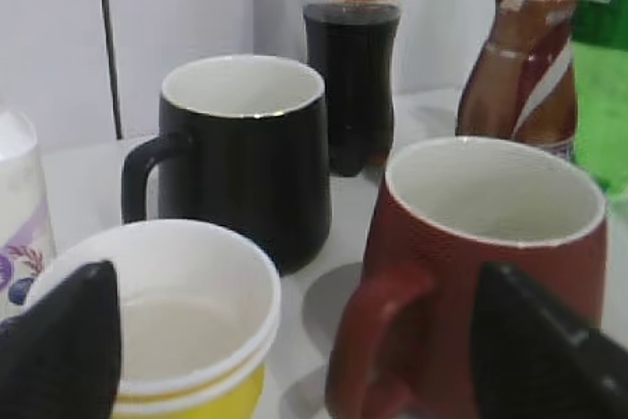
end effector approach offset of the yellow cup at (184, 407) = 1.3 inches
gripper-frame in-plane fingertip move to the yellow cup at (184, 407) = Left by 1.0 inches and down by 2.1 inches
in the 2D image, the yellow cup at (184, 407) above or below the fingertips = Below
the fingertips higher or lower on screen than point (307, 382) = Higher
